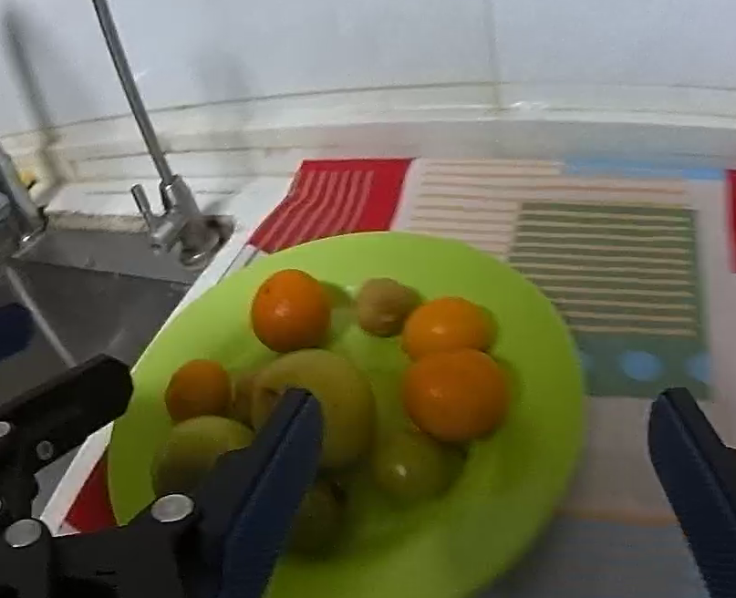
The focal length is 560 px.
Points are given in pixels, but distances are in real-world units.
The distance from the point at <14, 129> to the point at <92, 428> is 64.2 cm.
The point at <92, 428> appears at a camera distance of 13.8 cm.
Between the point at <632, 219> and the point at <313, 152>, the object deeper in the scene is the point at <313, 152>.
